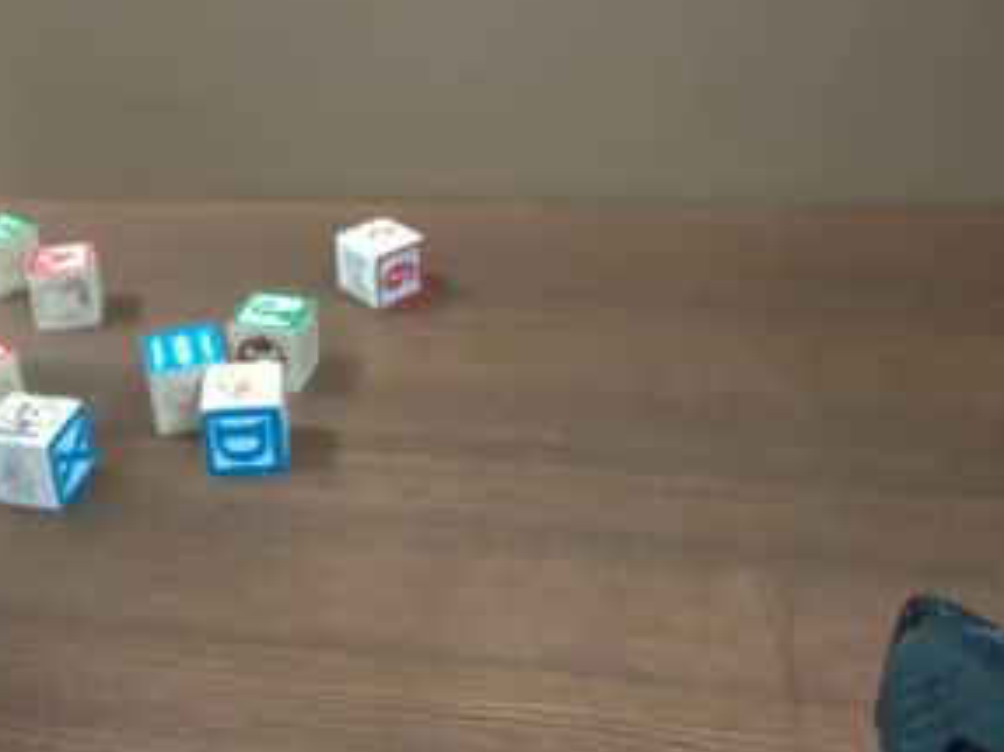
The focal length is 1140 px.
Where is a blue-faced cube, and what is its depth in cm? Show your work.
Location: (243, 396)
Edge pixels: (239, 366), (250, 474)
Span in the image = √((250 − 239)² + (474 − 366)²) = 109 px
Actual span ≈ 3.9 cm
Depth = focal length × actual span / span in the image = 1140 × 3.9 / 109 = 40.8 cm
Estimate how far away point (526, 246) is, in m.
0.57
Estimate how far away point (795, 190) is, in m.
0.61
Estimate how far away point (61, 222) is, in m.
0.64
